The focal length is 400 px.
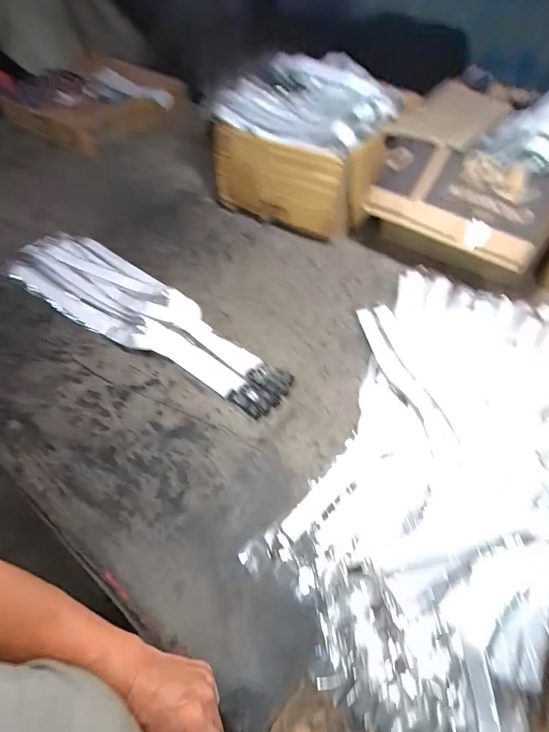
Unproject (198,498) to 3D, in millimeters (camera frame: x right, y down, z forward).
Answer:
(-113, 198, 598)

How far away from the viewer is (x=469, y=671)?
421mm

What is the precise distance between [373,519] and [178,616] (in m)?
0.279

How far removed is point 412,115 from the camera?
2.975 feet

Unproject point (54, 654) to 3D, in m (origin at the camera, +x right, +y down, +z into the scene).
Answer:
(-0.191, 0.250, 0.347)

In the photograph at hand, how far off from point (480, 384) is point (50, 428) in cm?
70.6

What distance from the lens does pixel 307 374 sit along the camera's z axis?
76.3 cm

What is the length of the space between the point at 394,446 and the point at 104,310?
621 mm

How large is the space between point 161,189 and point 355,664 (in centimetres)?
120.0

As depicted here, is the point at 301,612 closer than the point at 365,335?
Yes

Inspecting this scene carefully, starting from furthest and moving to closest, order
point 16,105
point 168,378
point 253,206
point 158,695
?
1. point 16,105
2. point 253,206
3. point 168,378
4. point 158,695

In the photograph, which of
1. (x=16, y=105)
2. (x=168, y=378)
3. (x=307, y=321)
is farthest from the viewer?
(x=16, y=105)

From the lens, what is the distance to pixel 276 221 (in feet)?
3.348

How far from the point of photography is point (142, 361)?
2.459ft

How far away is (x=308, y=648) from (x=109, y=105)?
1.499 m

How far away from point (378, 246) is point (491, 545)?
716 millimetres

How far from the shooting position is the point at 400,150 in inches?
31.05

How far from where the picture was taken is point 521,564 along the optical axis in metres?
0.439

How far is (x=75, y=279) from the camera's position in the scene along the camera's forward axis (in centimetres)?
88.0

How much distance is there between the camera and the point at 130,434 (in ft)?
2.174

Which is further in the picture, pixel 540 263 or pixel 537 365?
pixel 540 263

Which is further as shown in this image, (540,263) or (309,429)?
(540,263)

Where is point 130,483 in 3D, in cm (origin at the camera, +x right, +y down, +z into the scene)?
(-22.1, 18.0, 61.4)
